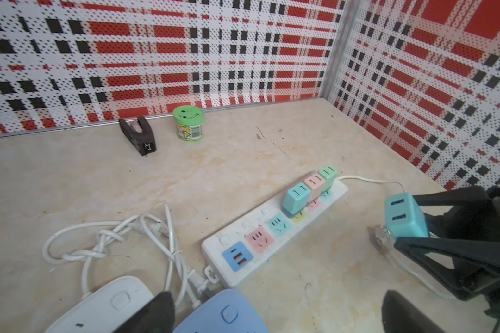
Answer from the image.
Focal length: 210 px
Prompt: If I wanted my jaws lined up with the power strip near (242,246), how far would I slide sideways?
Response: My estimate is 4.9 centimeters left.

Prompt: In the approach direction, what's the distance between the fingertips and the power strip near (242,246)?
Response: Roughly 18.3 centimeters ahead of the tips.

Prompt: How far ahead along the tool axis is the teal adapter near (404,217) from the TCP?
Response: Looks like 9.9 centimeters.

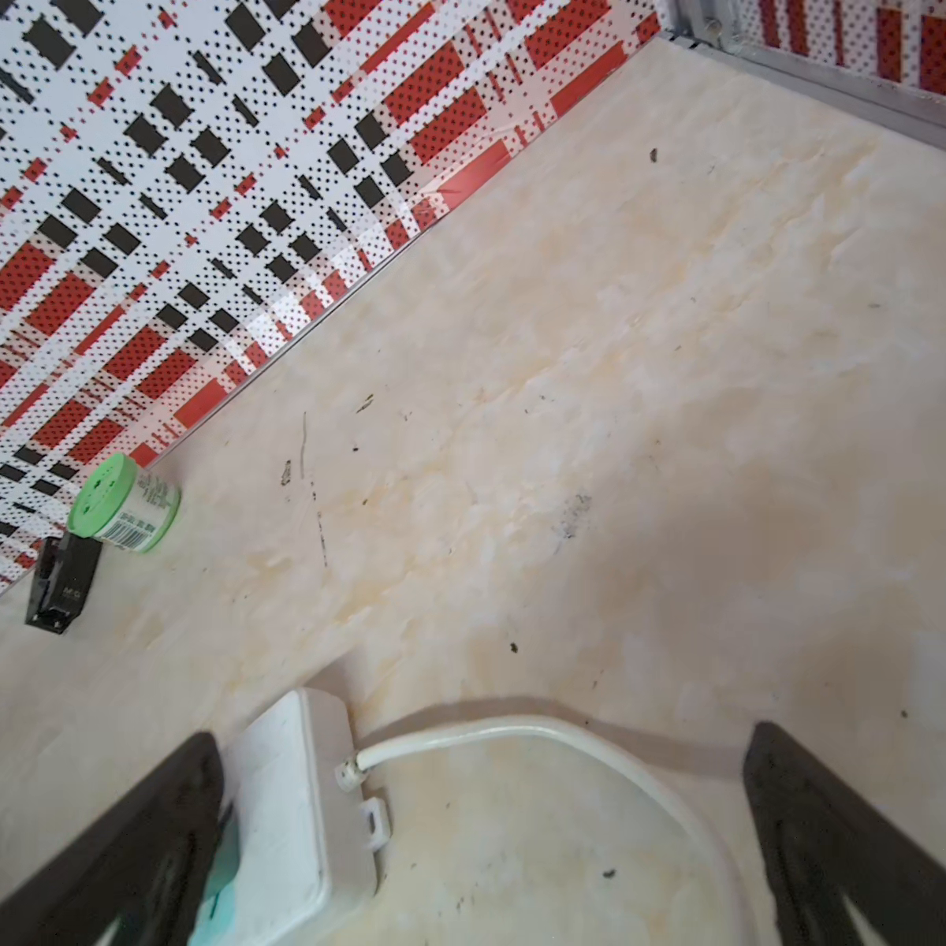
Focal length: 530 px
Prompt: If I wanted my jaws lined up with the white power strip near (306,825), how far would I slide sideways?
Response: My estimate is 6.0 centimeters left.

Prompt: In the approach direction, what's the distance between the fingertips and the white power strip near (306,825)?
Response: Roughly 5.5 centimeters ahead of the tips.

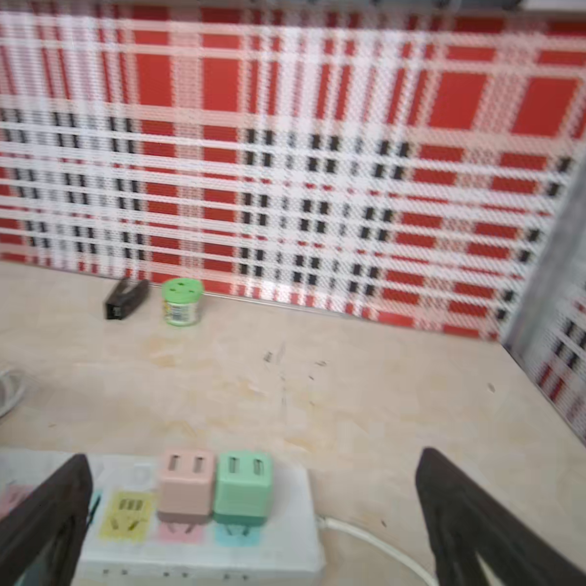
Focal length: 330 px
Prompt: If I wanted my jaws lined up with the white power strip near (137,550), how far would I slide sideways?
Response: My estimate is 7.7 centimeters left.

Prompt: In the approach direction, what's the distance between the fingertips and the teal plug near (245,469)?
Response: Roughly 9.3 centimeters ahead of the tips.

